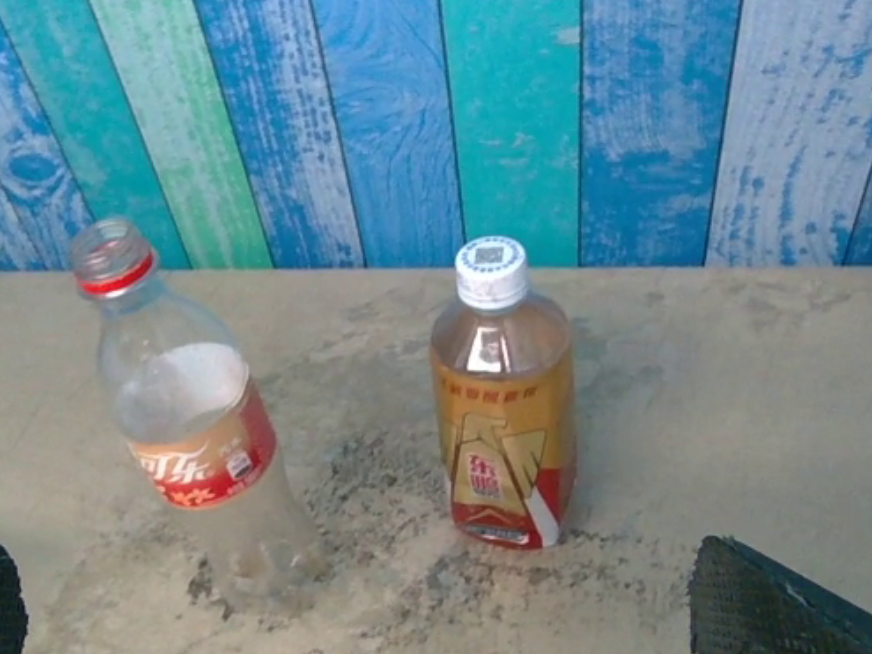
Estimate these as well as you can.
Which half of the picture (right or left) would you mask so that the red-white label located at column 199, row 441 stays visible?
right
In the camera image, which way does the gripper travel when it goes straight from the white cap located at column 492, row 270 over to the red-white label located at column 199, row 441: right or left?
left
